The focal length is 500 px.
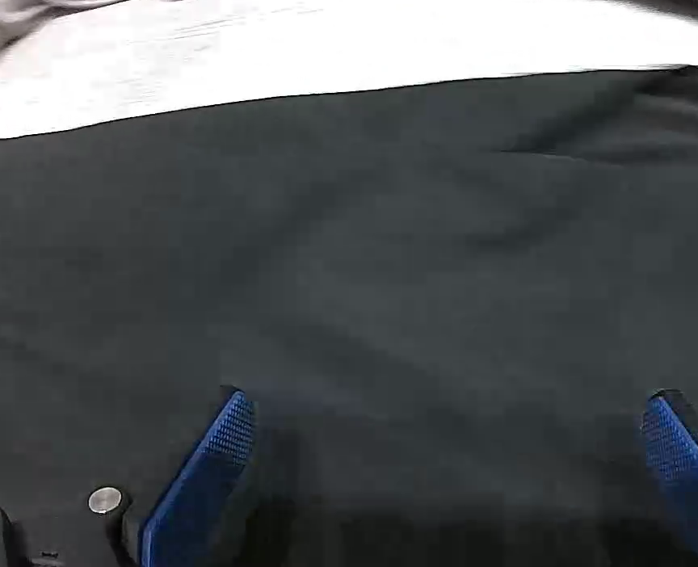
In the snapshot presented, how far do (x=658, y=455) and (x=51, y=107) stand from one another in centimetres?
56.9

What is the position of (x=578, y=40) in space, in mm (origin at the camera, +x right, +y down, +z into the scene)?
(183, -203, 346)

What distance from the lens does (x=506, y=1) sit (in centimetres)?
41.6

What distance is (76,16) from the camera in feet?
2.232

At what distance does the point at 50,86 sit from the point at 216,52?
24.2 centimetres

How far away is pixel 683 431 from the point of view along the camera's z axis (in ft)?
0.262

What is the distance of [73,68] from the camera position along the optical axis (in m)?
0.511

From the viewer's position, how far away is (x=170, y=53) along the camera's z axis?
0.461m

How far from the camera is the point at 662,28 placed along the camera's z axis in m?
0.349

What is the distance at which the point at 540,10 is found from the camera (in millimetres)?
392

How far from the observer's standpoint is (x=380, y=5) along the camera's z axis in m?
0.448

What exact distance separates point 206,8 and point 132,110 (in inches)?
9.80

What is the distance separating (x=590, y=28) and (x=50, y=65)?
2.159ft

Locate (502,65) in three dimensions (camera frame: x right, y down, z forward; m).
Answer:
(0.109, -0.161, 0.329)

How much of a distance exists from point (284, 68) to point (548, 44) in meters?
0.217

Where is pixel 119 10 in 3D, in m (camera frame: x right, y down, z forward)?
(-0.380, -0.407, 0.635)

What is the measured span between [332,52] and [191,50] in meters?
0.169

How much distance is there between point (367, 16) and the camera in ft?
1.413
